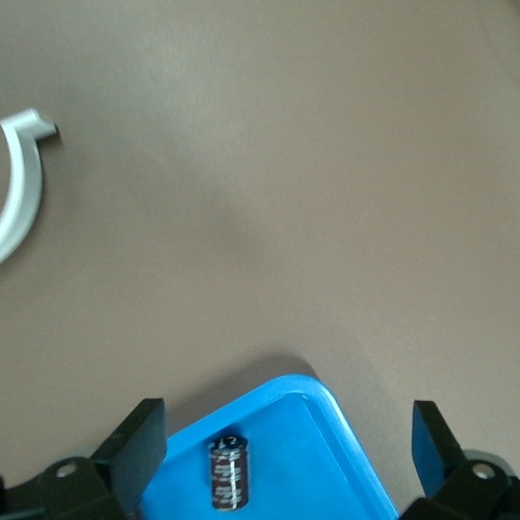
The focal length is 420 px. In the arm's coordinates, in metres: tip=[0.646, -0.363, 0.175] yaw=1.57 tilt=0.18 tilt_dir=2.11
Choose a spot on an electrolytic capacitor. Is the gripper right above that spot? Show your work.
Electrolytic capacitor: pixel (229, 476)
Spot straight below the gripper: (269, 343)
Gap right in the image ~ -0.032 m
Gap up in the image ~ -0.085 m
Image right, in the arm's axes = (cos(yaw), sin(yaw)) = (cos(1.57), sin(1.57)) = (0.001, 1.000)
Image up, in the arm's axes = (-sin(yaw), cos(yaw)) = (-1.000, 0.001)
Move = gap right * image right + gap up * image up = -0.032 * (0.001, 1.000) + (-0.085) * (-1.000, 0.001) = (0.085, -0.032) m
New position = tip + move = (0.646, -0.363) + (0.085, -0.032) = (0.731, -0.395) m
Length of the move = sqrt(0.085**2 + (-0.032)**2) = 0.091 m
Lined up (within 0.02 m)? 0.091 >= 0.02, so no
